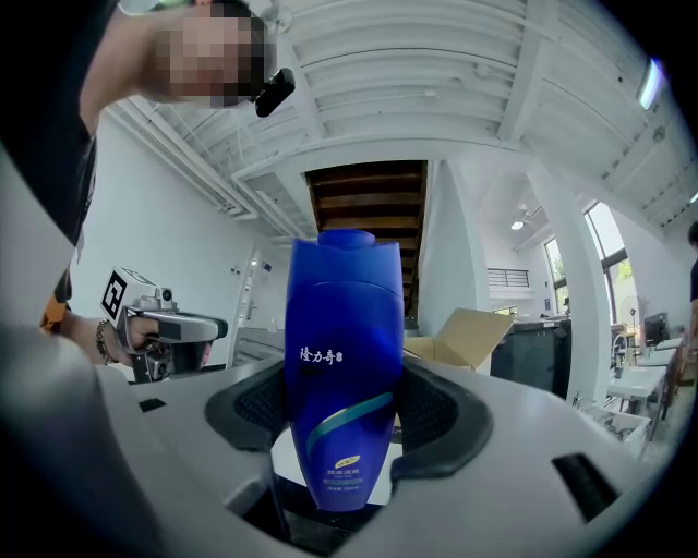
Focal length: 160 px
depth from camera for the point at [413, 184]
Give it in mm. 1504 mm
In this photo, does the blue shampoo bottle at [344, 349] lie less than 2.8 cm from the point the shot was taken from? no
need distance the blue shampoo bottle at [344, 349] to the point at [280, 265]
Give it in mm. 3412 mm
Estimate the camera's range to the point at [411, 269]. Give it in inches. 84.3 in
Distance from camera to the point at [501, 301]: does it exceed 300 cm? yes
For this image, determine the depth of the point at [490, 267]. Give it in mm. 5456 mm
